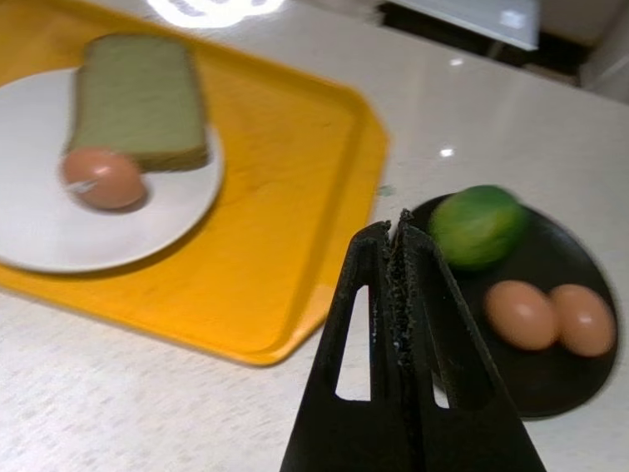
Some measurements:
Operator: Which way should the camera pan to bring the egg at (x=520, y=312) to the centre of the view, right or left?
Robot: Right.
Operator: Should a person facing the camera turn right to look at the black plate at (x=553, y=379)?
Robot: No.
